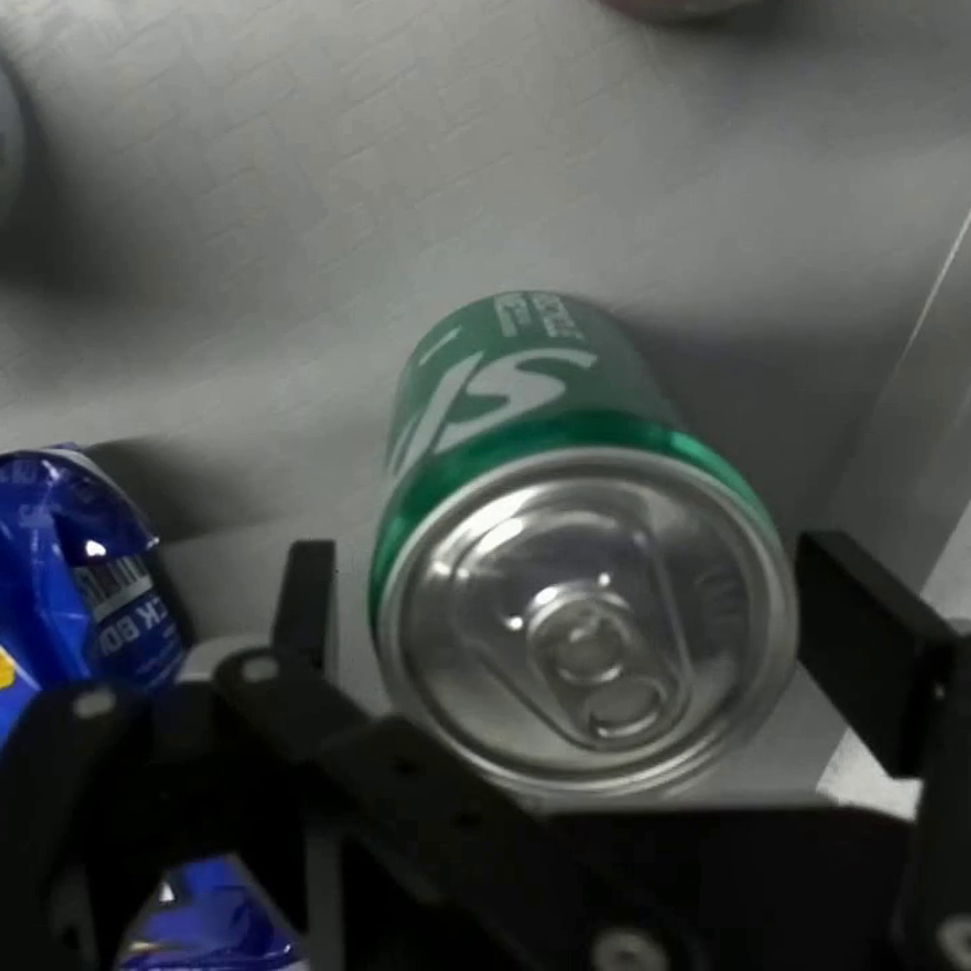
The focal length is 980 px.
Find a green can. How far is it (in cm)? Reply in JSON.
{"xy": [581, 581], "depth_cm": 12.8}
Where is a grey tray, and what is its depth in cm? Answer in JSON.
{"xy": [827, 180], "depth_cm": 20.4}
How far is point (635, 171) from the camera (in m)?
0.205
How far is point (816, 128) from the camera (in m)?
0.200
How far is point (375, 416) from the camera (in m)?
0.227
